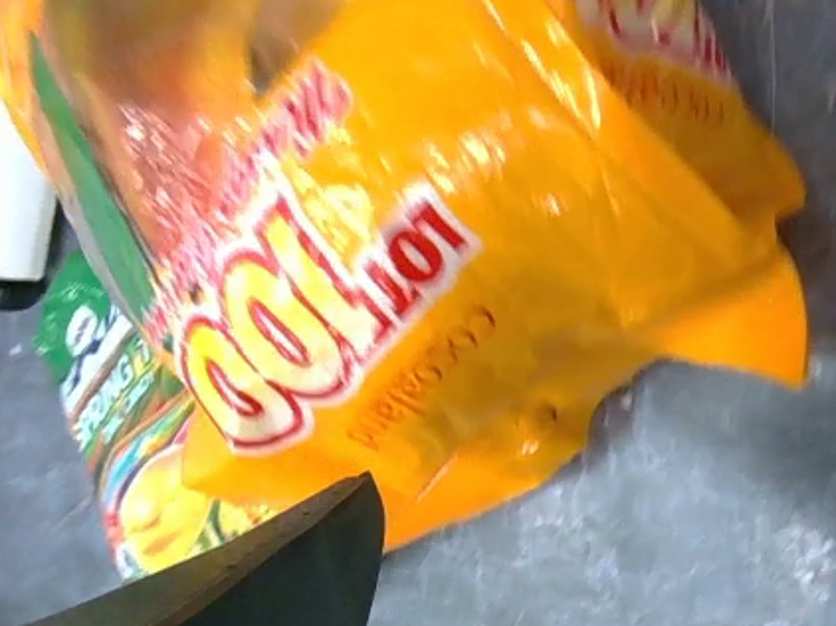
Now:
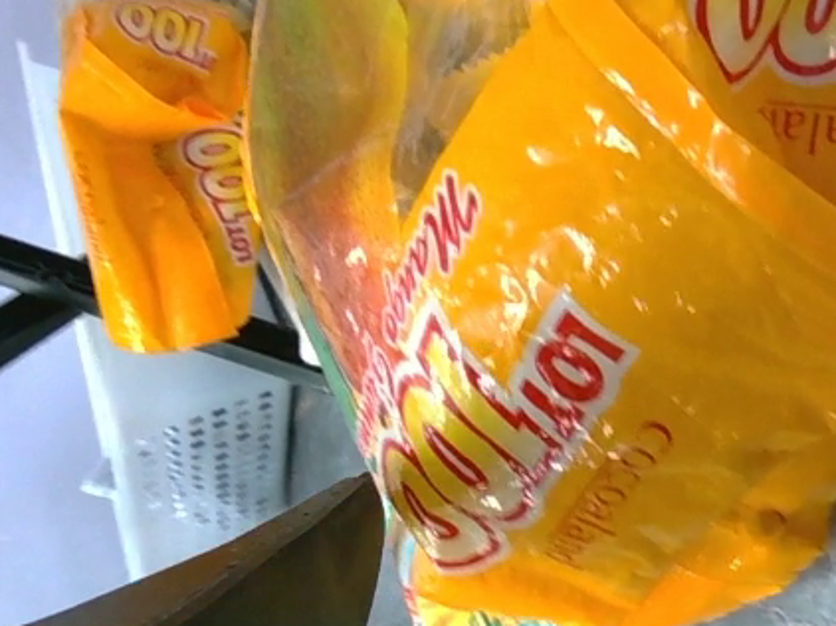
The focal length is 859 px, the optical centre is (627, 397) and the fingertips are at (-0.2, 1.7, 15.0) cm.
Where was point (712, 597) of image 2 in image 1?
[481, 490]
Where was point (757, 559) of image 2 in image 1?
[529, 453]
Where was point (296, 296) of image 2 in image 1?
[80, 171]
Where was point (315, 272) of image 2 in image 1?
[129, 141]
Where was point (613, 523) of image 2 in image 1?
[423, 403]
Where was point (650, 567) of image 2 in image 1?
[441, 452]
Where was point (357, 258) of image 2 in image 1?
[194, 131]
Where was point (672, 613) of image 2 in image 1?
[441, 507]
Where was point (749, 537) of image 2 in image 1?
[526, 431]
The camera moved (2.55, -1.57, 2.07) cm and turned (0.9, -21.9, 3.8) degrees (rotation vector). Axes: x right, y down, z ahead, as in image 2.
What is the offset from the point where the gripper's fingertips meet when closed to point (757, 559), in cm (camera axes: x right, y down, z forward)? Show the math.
Match in image 1: (529, 453)
Lens distortion: small
Without the rotation = (529, 453) rotated by (-0.9, 21.9, -3.8) degrees = (868, 464)
Disparity in x = 868 - 757 = 111 px
Pixels from centre = 868 - 627 = 241 px
Depth = (focal length * move right - pixels from centre * move ahead) / disparity = (859 * 2.55 - 241 * 2.07) / 111 = (2190.45 - 498.87) / 111 = 1691.58 / 111 = 15.2 cm
Right of the camera = (x - centre x) * depth / focal length = (757 - 627) * 15.2 / 859 = 2.3 cm
Down from the camera = (y - centre y) * depth / focal length = (559 - 397) * 15.2 / 859 = 2.9 cm
Offset = (right, down, depth) - fingertips = (2.3, 2.9, 15.2) - (-0.2, 1.7, 15.0) = (2.5, 1.2, 0.2) cm
Would closing now pinch that exact spot? maybe
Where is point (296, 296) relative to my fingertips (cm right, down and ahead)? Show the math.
Match in image 1: (80, 171)
Lens distortion: small
Without the rotation = (80, 171) rotated by (-0.9, 21.9, -3.8) degrees = (457, 238)
Disparity in x = 457 - 296 = 161 px
Pixels from centre = 457 - 627 = -170 px
Depth = (focal length * move right - pixels from centre * move ahead) / disparity = (859 * 2.55 - (-170) * 2.07) / 161 = (2190.45 - (-351.9)) / 161 = 2542.35 / 161 = 15.8 cm
Right of the camera = (x - centre x) * depth / focal length = (296 - 627) * 15.8 / 859 = -6.1 cm
Down from the camera = (y - centre y) * depth / focal length = (296 - 397) * 15.8 / 859 = -1.9 cm
Offset = (right, down, depth) - fingertips = (-6.1, -1.9, 15.8) - (-0.2, 1.7, 15.0) = (-5.9, -3.6, 0.8) cm
Would closing now pinch that exact spot? no
